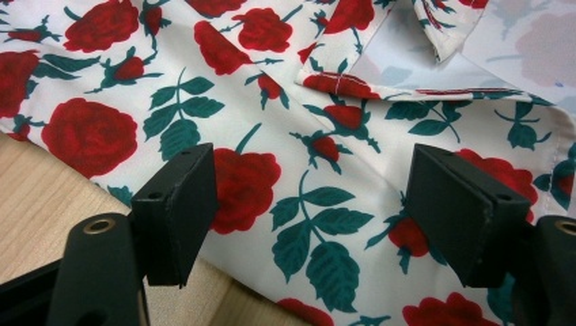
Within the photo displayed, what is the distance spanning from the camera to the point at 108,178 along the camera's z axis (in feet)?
0.474

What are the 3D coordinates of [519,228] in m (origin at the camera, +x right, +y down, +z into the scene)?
(0.057, 0.016, 0.071)

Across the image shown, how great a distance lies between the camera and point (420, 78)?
0.164 meters

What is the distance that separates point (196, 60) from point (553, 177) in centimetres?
18.8

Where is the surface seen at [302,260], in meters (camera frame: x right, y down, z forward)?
(0.007, 0.043, 0.130)

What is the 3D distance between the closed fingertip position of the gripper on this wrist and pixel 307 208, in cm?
2.8

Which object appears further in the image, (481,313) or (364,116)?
(364,116)

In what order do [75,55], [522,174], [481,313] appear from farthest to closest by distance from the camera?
1. [75,55]
2. [522,174]
3. [481,313]

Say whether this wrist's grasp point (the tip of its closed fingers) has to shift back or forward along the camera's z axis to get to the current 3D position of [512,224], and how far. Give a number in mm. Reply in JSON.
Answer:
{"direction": "back", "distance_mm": 42}

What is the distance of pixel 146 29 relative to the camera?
169 millimetres

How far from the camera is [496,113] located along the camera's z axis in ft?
0.494

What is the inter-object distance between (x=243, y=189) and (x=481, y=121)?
4.99 inches

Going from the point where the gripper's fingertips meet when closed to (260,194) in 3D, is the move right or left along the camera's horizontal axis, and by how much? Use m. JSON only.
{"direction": "left", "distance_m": 0.023}

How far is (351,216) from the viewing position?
0.135m

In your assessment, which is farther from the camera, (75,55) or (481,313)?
(75,55)

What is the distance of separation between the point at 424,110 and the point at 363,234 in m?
0.075

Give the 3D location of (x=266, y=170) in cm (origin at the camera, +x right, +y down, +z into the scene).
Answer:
(-0.9, 0.4, 14.2)

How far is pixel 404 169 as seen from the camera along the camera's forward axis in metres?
0.137

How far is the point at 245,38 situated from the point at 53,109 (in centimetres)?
11.1

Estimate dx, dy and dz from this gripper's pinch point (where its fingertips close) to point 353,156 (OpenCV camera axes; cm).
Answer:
(2.2, -0.9, 3.2)

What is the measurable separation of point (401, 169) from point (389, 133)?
0.075 ft

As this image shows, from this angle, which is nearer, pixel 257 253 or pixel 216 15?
pixel 257 253

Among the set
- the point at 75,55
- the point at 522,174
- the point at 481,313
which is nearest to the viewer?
the point at 481,313

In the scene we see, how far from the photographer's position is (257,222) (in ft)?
0.443

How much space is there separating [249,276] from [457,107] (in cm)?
13.5

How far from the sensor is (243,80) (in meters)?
0.155

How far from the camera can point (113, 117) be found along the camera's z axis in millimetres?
157
